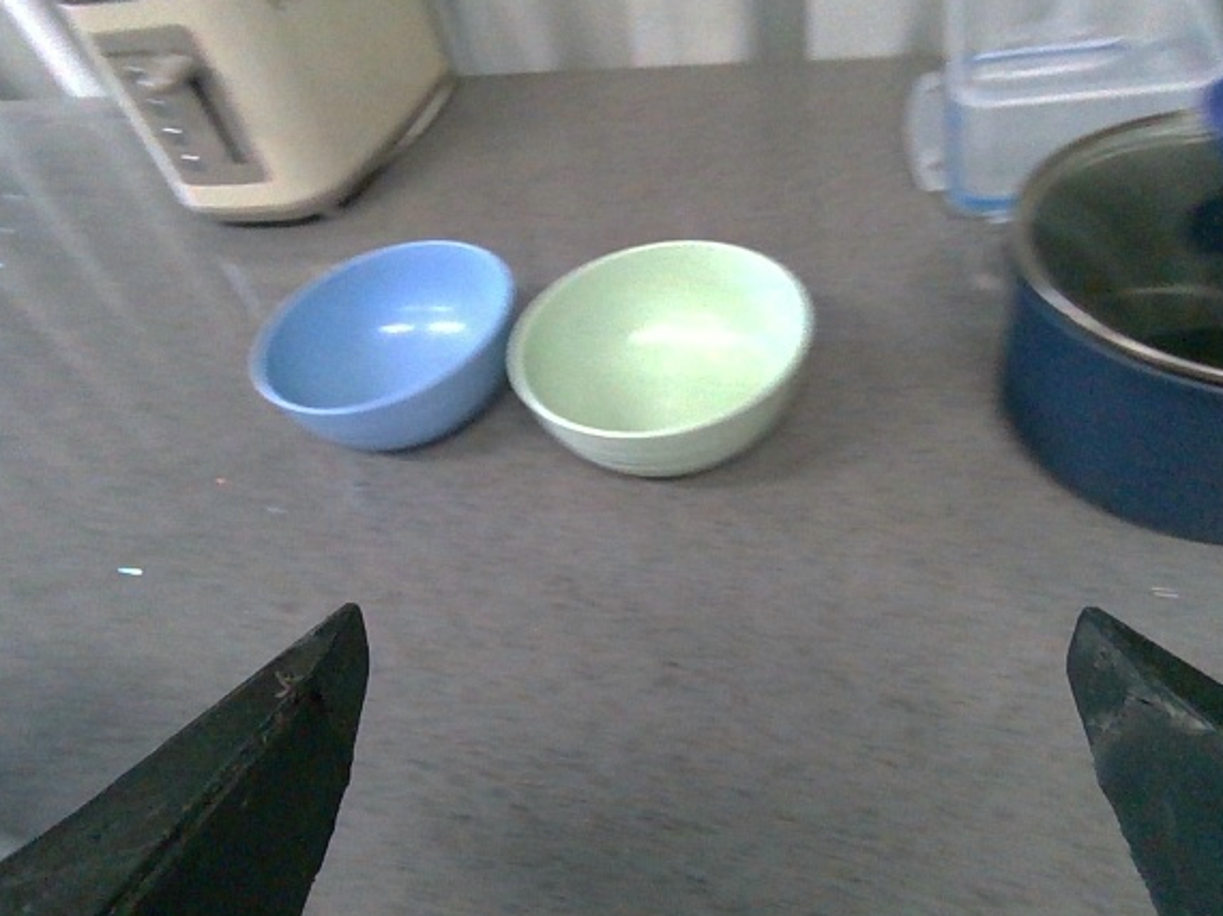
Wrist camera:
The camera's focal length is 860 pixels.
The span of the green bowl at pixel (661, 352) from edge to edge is 12.8 cm.
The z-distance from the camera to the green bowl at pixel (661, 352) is 42.3 cm.
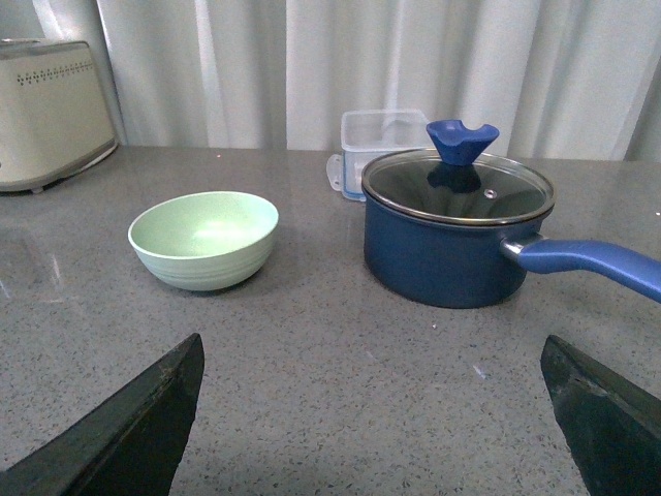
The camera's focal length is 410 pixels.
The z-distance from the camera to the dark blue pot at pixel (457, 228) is 31.2 cm.
